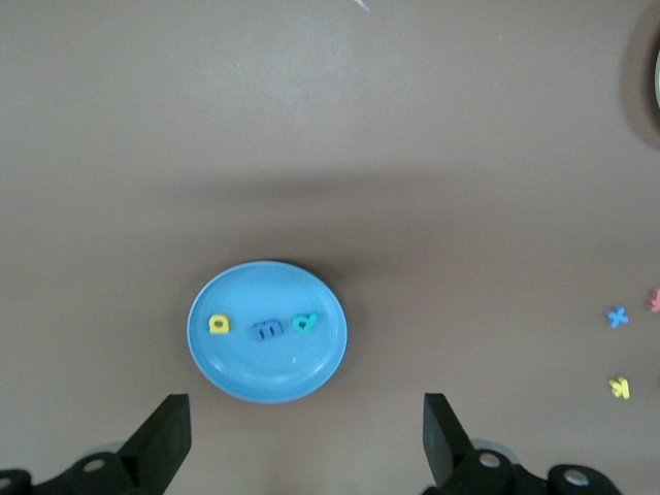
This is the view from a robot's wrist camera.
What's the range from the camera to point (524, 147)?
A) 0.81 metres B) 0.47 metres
B) 0.47 metres
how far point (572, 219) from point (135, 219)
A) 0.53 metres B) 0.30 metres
A) 0.53 metres
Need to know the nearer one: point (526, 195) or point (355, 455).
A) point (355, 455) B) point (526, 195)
B) point (526, 195)
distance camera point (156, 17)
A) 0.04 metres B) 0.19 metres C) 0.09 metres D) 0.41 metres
D) 0.41 metres
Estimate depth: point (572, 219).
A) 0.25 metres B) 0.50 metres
B) 0.50 metres
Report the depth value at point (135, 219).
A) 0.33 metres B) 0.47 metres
B) 0.47 metres
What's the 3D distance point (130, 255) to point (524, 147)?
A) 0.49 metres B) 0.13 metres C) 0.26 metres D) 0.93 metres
A) 0.49 metres
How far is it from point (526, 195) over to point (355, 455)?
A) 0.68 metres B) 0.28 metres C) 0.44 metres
C) 0.44 metres
